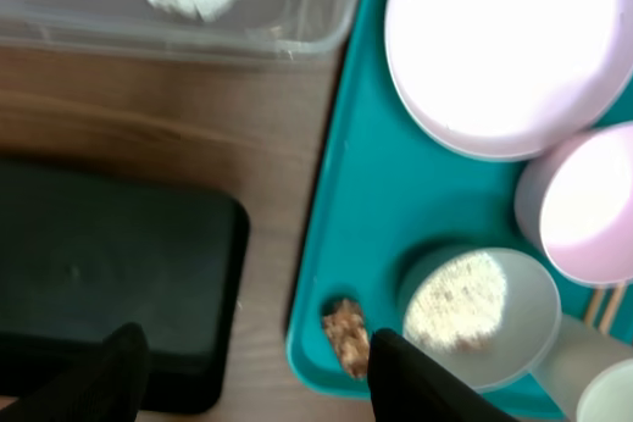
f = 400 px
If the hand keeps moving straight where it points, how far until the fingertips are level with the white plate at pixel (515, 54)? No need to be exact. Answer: 24cm
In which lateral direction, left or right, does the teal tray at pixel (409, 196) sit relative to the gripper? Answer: right
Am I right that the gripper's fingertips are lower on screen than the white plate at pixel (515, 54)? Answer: yes
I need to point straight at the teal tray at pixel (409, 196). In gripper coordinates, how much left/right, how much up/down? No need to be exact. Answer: right 12cm, down 6cm
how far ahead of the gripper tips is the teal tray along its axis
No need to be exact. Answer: 22cm
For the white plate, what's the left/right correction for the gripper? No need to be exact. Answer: right 19cm
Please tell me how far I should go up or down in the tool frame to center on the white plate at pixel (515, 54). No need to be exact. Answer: up 4cm
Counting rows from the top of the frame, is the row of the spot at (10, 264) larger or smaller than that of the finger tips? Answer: smaller
